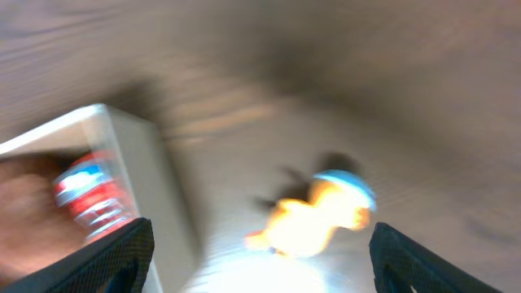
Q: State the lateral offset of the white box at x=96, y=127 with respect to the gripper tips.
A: About 14.8 cm to the left.
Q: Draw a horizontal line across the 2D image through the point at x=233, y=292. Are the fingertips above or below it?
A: The fingertips appear above the point at x=233, y=292 in the 2D image.
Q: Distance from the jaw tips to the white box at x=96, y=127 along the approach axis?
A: It's 15.0 cm.
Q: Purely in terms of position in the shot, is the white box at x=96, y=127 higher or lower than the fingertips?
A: In the shot, the white box at x=96, y=127 appears higher than the fingertips.
